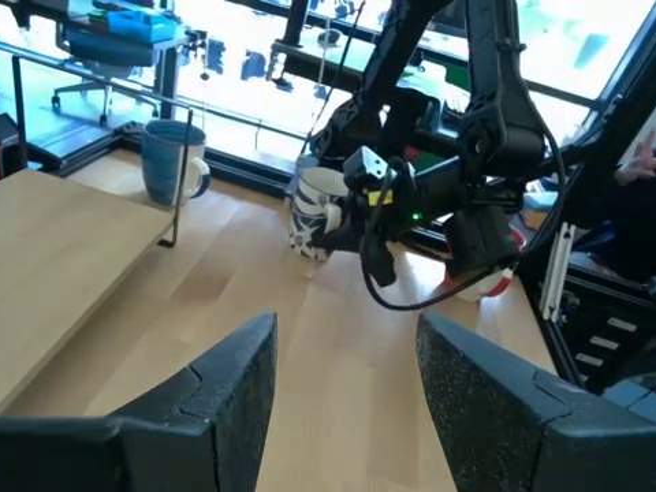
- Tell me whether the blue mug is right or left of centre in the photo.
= left
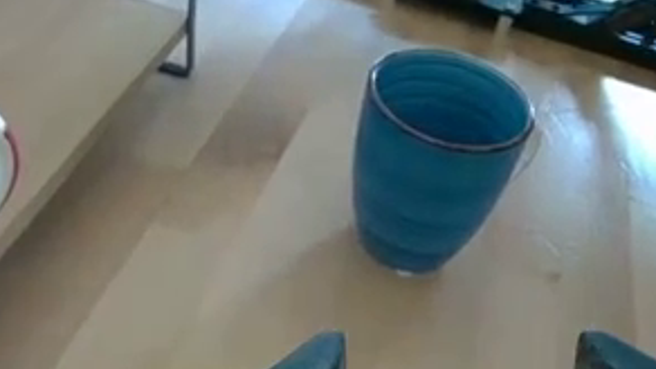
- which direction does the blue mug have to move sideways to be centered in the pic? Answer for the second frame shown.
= left
